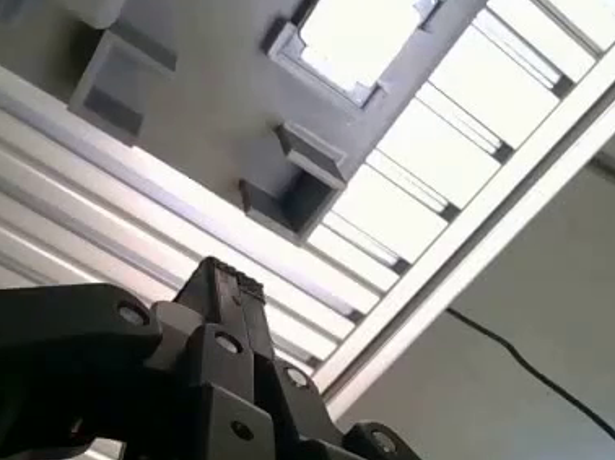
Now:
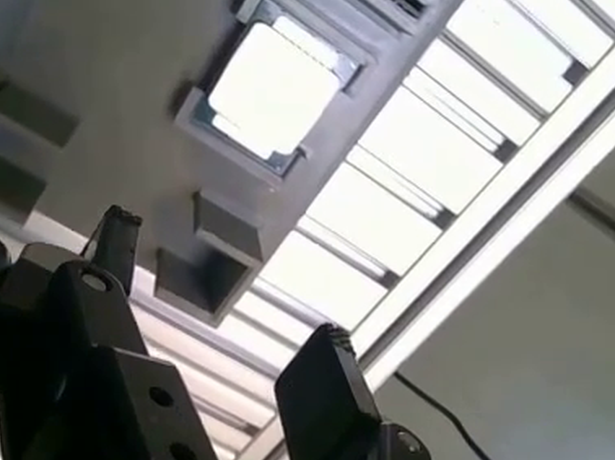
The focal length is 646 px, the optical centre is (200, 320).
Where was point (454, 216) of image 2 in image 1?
[512, 151]
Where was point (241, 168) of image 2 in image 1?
[325, 100]
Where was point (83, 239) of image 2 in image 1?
[172, 172]
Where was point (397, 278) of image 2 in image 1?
[457, 211]
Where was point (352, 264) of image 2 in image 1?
[416, 197]
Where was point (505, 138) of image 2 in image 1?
[562, 76]
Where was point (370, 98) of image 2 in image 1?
[444, 34]
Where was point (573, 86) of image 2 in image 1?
out of view
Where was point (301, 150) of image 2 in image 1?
[379, 84]
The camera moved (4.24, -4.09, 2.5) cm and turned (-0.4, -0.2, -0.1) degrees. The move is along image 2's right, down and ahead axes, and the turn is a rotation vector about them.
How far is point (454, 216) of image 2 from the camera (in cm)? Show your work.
Same point in image 1: (512, 151)
Lens distortion: small
With the camera's turn undone = (512, 151) rotated by (0.4, 0.2, 0.1) degrees = (516, 146)
Parallax in y = 146 - 216 = -70 px
Pixels from centre = 146 - 320 = -174 px
Depth = (focal length × move down - pixels from centre × move ahead) / parallax = (646 × (-4.09) - (-174) × 2.5) / (-70) = (-2642.14 - (-435)) / (-70) = -2207.14 / (-70) = 31.5 cm
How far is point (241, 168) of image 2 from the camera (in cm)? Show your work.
Same point in image 1: (325, 100)
Lens distortion: small
With the camera's turn undone = (325, 100) rotated by (0.4, 0.2, 0.1) degrees = (328, 95)
Parallax in x = 328 - 241 = 87 px
Pixels from centre = 328 - 200 = 128 px
Depth = (focal length × move right - pixels from centre × move ahead) / parallax = (646 × 4.24 - 128 × 2.5) / 87 = (2739.04 - 320) / 87 = 2419.04 / 87 = 27.8 cm
